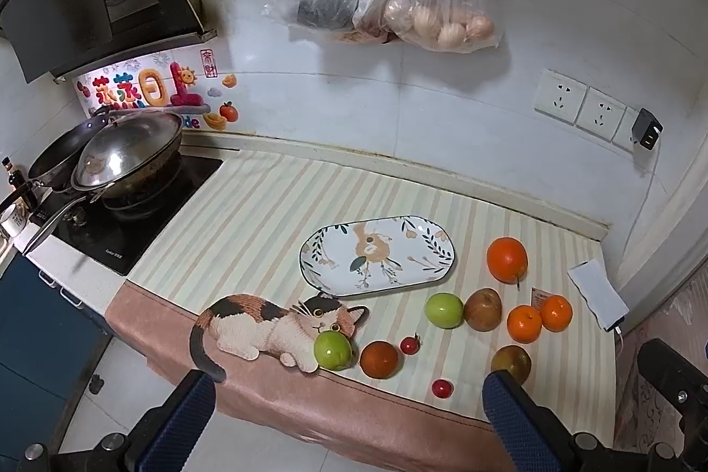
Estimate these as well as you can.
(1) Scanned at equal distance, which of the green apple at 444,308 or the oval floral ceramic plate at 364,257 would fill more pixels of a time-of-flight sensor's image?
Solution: The oval floral ceramic plate.
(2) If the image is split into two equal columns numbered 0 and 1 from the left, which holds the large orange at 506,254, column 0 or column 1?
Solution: Column 1.
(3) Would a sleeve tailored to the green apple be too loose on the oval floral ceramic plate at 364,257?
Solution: No.
